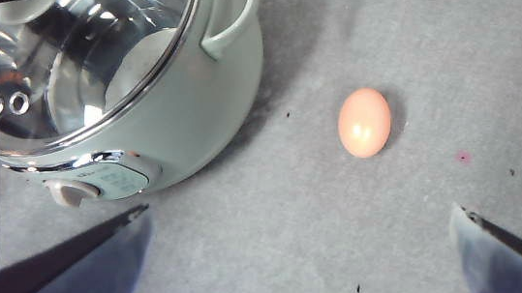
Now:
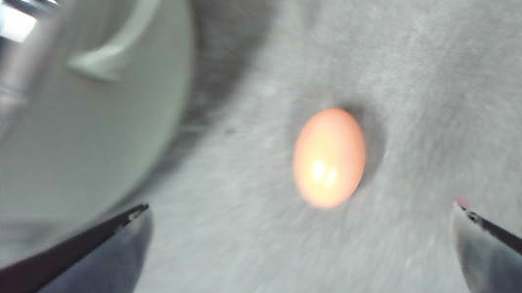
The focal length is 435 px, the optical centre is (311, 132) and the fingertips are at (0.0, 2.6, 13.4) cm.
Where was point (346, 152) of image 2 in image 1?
[377, 116]
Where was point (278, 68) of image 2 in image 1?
[323, 68]
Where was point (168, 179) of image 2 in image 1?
[241, 150]
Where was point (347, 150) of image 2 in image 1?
[377, 115]
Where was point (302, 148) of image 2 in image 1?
[344, 116]
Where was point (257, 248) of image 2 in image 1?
[310, 195]
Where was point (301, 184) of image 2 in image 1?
[344, 141]
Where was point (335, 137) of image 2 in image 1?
[368, 106]
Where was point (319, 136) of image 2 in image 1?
[356, 106]
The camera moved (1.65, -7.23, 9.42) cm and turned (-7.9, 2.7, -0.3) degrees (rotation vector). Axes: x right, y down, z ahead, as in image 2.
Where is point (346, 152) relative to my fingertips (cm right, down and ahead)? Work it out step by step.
Same point in image 1: (377, 116)
Lens distortion: small
Without the rotation = (377, 116) rotated by (7.9, -2.7, 0.3) degrees = (357, 56)
Disparity in y = 56 - 152 = -96 px
Pixels from centre = 56 - 132 = -76 px
Depth = (focal length * move down - pixels from centre * move ahead) / disparity = (435 * (-7.23) - (-76) * 9.42) / (-96) = (-3145.05 - (-715.92)) / (-96) = -2429.13 / (-96) = 25.3 cm
Right of the camera = (x - centre x) * depth / focal length = (346 - 311) * 25.3 / 435 = 2.0 cm
Down from the camera = (y - centre y) * depth / focal length = (152 - 132) * 25.3 / 435 = 1.2 cm
Offset = (right, down, depth) - fingertips = (2.0, 1.2, 25.3) - (0.0, 2.6, 13.4) = (2.0, -1.4, 11.9) cm
Would closing now pinch that exact spot? no
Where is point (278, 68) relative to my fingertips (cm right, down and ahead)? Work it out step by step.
Same point in image 1: (323, 68)
Lens distortion: small
Without the rotation = (323, 68) rotated by (7.9, -2.7, 0.3) degrees = (303, 5)
Disparity in y = 5 - 68 = -63 px
Pixels from centre = 5 - 132 = -127 px
Depth = (focal length * move down - pixels from centre * move ahead) / disparity = (435 * (-7.23) - (-127) * 9.42) / (-63) = (-3145.05 - (-1196.34)) / (-63) = -1948.71 / (-63) = 30.9 cm
Right of the camera = (x - centre x) * depth / focal length = (278 - 311) * 30.9 / 435 = -2.3 cm
Down from the camera = (y - centre y) * depth / focal length = (68 - 132) * 30.9 / 435 = -4.5 cm
Offset = (right, down, depth) - fingertips = (-2.3, -4.5, 30.9) - (0.0, 2.6, 13.4) = (-2.3, -7.1, 17.5) cm
Would closing now pinch that exact spot? no
